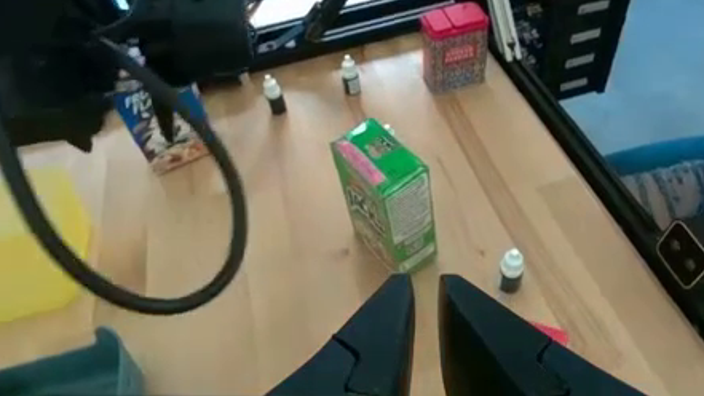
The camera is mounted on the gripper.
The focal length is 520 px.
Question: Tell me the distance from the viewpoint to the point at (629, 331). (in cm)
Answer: The camera is 38.8 centimeters from the point at (629, 331).

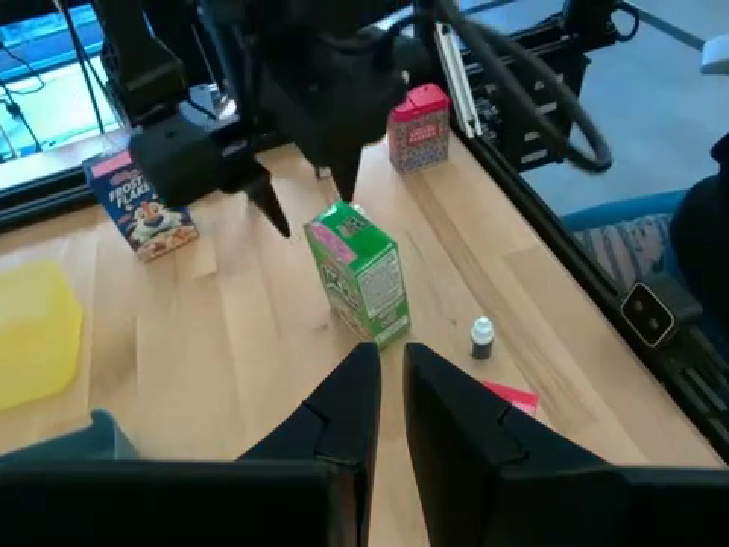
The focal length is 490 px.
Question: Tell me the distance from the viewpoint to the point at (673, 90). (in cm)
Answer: The camera is 194.9 centimeters from the point at (673, 90).

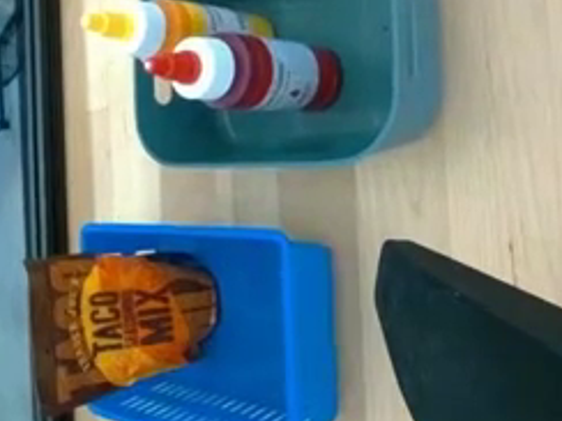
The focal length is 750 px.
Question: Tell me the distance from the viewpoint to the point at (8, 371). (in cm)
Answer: The camera is 209.6 centimeters from the point at (8, 371).

